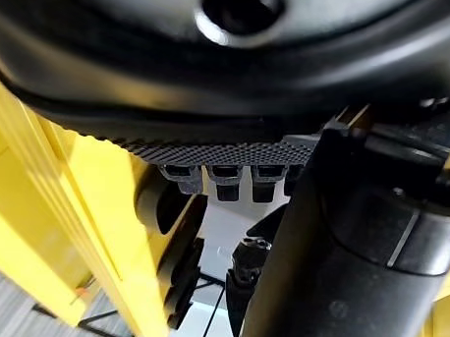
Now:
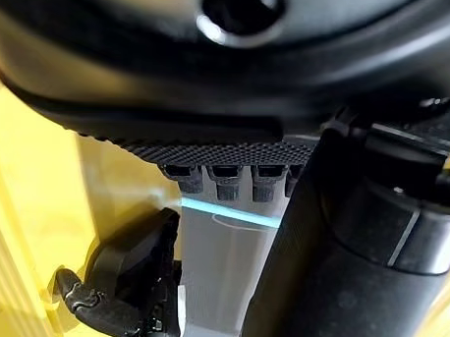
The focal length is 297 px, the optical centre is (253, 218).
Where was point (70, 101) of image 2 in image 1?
on the gripper
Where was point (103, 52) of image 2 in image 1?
on the gripper
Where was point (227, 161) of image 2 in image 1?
on the gripper
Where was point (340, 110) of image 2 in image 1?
on the gripper
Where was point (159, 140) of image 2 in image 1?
on the gripper
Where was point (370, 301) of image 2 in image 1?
on the gripper
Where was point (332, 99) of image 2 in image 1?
on the gripper
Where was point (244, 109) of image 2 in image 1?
on the gripper
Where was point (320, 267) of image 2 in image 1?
on the gripper
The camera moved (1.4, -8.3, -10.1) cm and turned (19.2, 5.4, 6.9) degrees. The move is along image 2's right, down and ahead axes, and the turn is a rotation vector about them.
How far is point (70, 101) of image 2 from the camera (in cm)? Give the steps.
Match in image 1: it moves with the camera, so can't triangulate
Depth ≈ 7.1 cm
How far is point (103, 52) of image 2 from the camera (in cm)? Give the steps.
Match in image 1: it moves with the camera, so can't triangulate
Depth ≈ 5.9 cm
